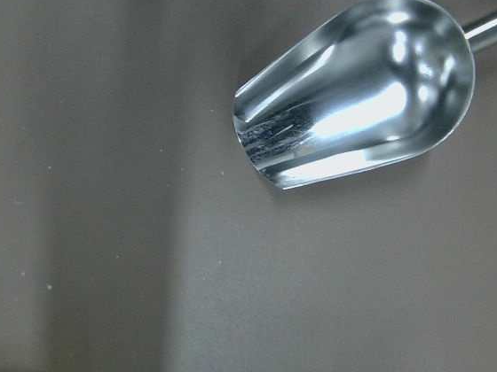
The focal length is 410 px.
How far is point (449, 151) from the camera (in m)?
0.284
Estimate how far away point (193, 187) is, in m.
0.278
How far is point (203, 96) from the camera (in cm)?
27.2
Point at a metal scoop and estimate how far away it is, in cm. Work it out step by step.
Pixel: (373, 89)
Opposite edges: (363, 1), (442, 139)
Apparent size = sqrt((442 - 363)**2 + (139 - 1)**2) = 159 px
Actual size ~ 9.4 cm
Distance = focal length * actual size / apparent size = 410 * 9.4 / 159 = 24.2 cm
